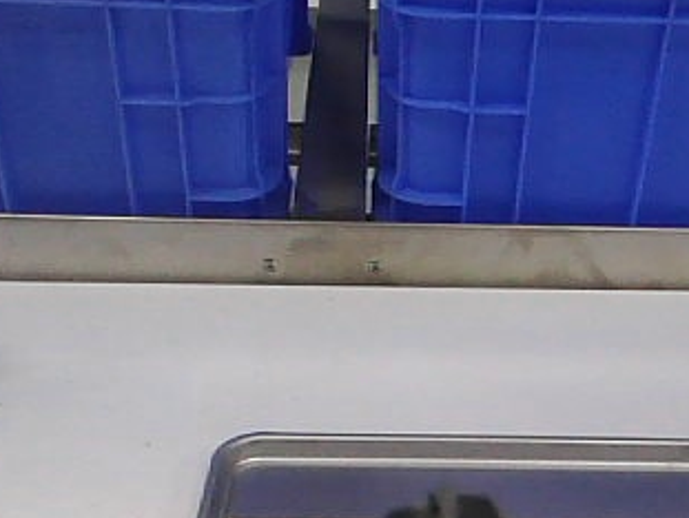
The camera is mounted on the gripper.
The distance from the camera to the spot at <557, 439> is 0.45 m.
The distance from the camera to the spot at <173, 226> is 0.58 m.
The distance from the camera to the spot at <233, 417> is 0.48 m.
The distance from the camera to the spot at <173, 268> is 0.59 m.
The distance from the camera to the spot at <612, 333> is 0.55 m.
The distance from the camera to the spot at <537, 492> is 0.42 m.
